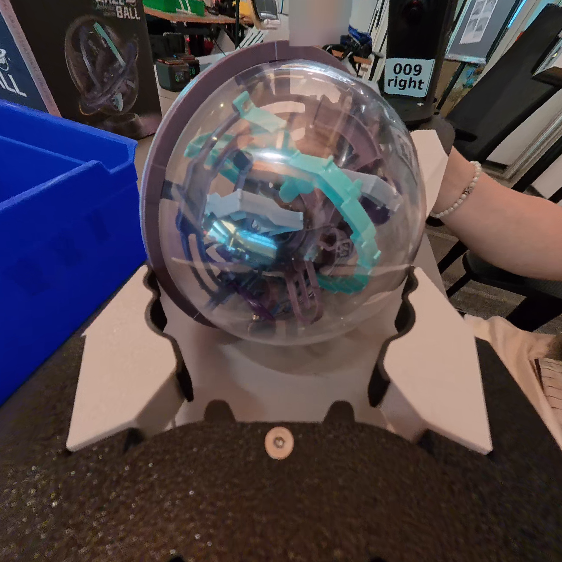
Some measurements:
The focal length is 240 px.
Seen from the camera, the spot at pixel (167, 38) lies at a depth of 58.1 cm.
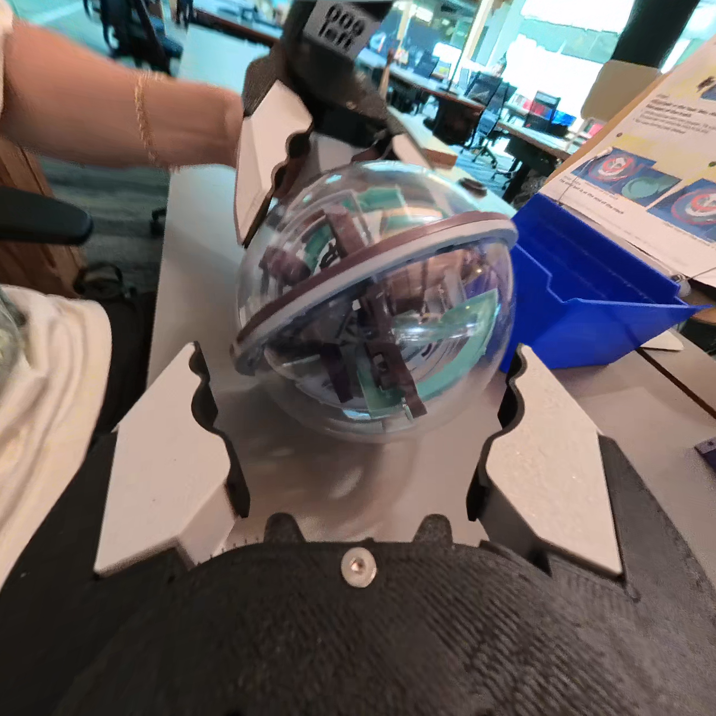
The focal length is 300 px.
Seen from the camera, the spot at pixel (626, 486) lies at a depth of 6.7 cm.
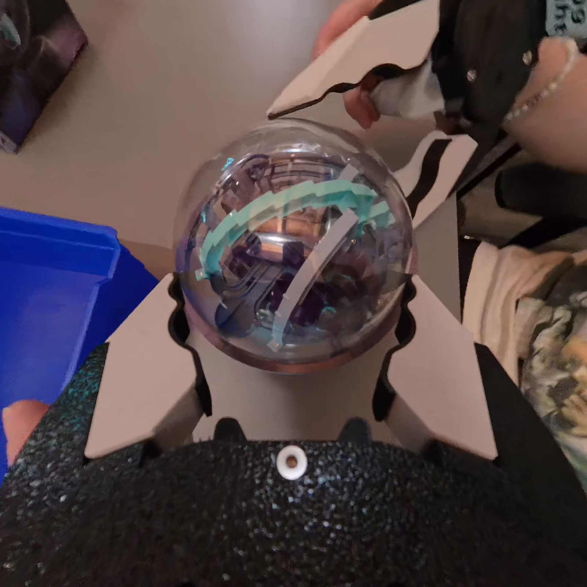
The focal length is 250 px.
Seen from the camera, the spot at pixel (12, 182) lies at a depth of 25.3 cm.
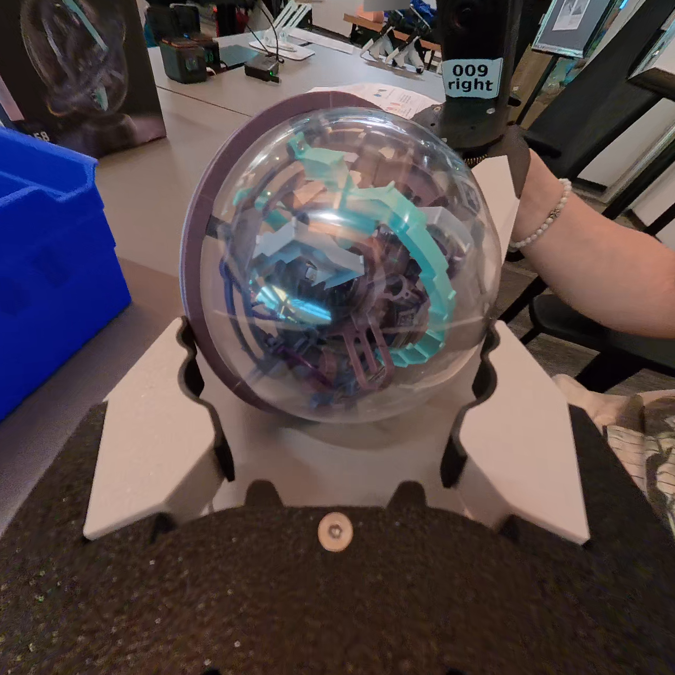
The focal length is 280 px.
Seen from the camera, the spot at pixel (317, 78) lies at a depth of 79.1 cm.
